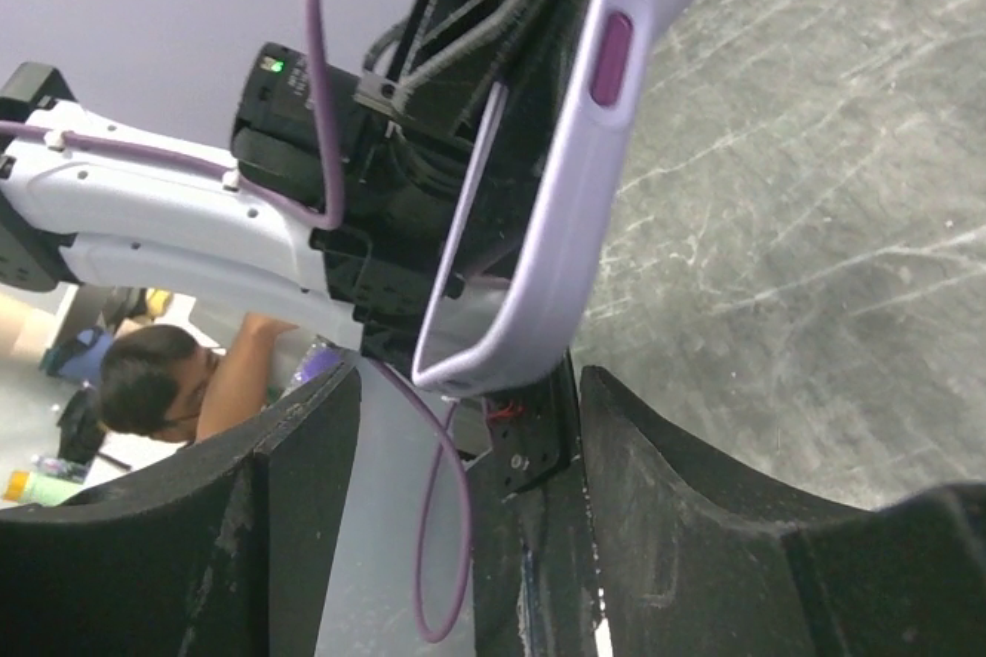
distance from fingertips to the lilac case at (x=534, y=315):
2 in
